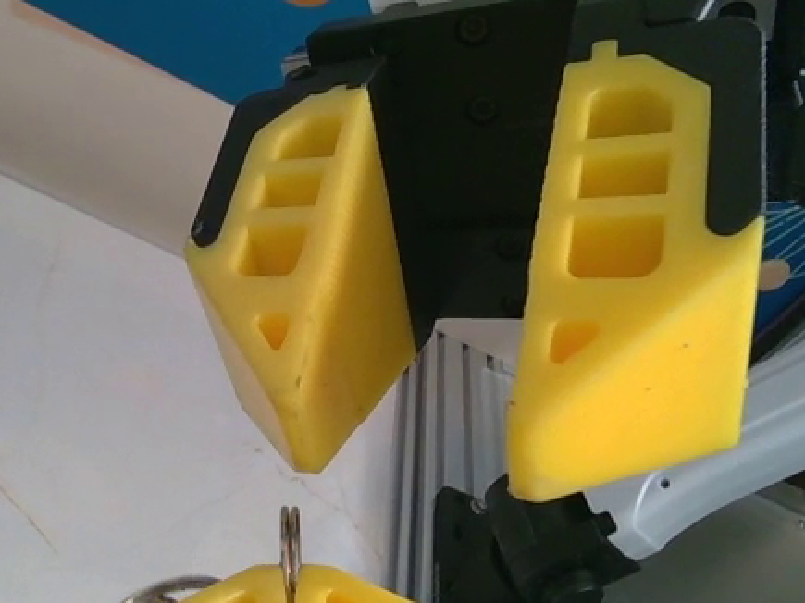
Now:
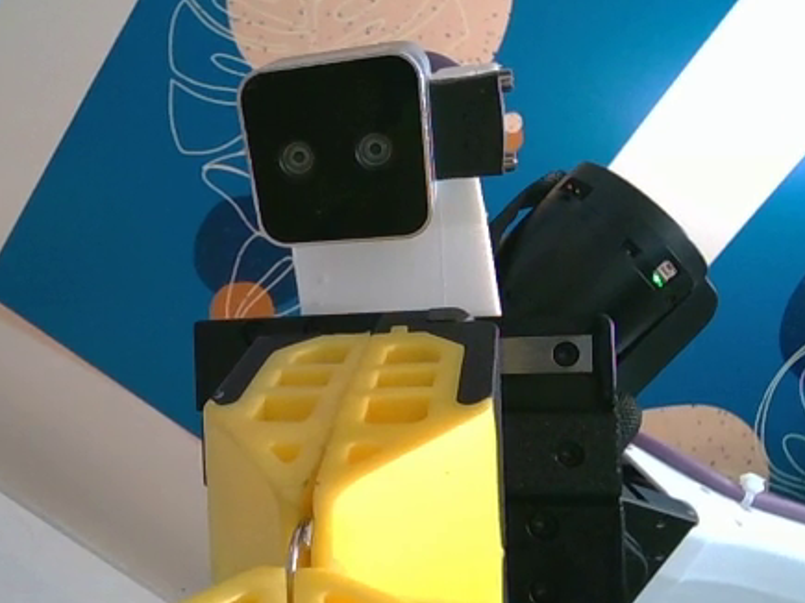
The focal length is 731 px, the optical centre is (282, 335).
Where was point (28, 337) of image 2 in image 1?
[73, 42]
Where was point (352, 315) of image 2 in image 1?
moved
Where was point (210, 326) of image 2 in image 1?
moved
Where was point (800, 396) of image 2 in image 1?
out of view
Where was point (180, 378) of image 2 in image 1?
[246, 62]
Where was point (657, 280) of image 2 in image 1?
moved
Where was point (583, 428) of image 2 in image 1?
moved
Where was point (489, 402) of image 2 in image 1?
moved
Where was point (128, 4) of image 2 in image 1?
out of view
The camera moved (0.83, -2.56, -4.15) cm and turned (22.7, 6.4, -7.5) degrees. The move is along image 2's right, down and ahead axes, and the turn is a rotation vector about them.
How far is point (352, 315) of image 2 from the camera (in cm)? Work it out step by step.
In image 1: it moved, so can't triangulate
Depth: about 18.1 cm
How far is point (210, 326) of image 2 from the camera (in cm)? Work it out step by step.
In image 1: it moved, so can't triangulate
Depth: about 18.6 cm
